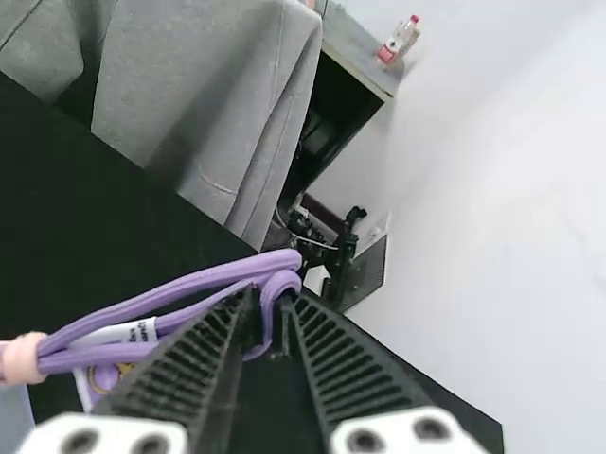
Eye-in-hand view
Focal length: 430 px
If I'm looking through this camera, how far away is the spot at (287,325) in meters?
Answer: Approx. 0.12 m.
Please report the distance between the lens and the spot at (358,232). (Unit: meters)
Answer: Approx. 1.84 m.
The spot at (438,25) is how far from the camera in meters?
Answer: Approx. 1.76 m.
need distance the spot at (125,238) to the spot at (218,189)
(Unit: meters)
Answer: Approx. 0.33 m.
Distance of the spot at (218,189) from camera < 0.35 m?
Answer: No.
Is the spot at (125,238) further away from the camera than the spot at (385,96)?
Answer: No.
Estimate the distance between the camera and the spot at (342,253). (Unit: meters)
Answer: Approx. 1.72 m.
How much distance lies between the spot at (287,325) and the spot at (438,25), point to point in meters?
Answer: Approx. 1.93 m.
